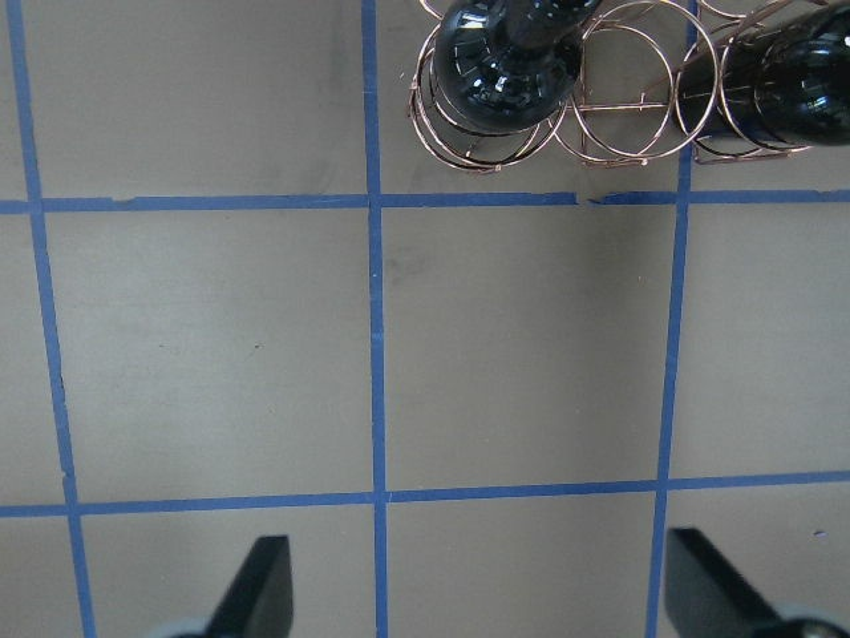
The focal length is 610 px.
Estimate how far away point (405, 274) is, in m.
0.468
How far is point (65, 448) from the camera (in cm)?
47.8
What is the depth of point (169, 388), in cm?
47.4
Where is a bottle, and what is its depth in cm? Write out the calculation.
Pixel: (506, 53)
Edges: (433, 67), (579, 67)
Apparent size = 579 - 433 = 146 px
Real size ≈ 6.9 cm
Depth = focal length * real size / apparent size = 610 * 6.9 / 146 = 28.8 cm
